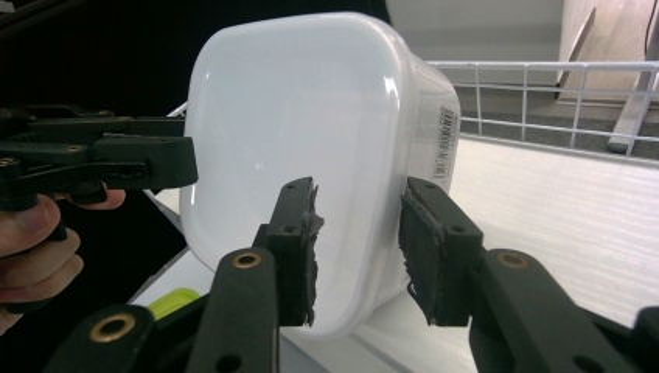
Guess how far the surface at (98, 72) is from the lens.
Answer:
97.4 centimetres
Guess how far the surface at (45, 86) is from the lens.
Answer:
89.4 centimetres
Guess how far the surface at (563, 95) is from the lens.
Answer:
154.4 centimetres
